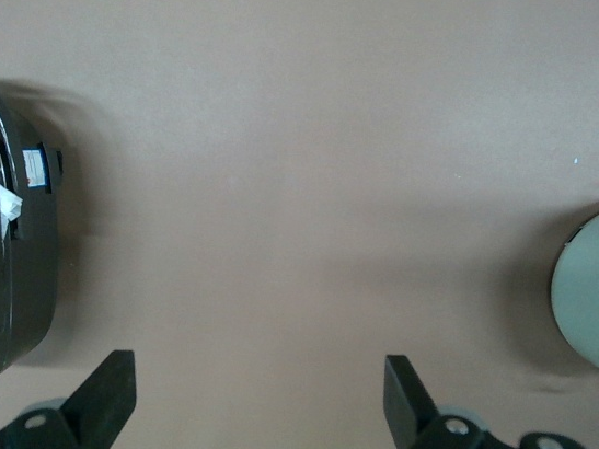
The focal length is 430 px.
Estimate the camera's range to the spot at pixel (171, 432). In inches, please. 25.4 inches
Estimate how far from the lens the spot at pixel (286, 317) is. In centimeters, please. 61.8 centimeters
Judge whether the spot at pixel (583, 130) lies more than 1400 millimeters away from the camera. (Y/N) N
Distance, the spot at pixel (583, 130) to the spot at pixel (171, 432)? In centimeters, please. 73.6 centimeters
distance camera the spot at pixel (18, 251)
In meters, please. 0.478 meters
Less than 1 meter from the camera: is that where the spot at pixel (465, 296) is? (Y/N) Y
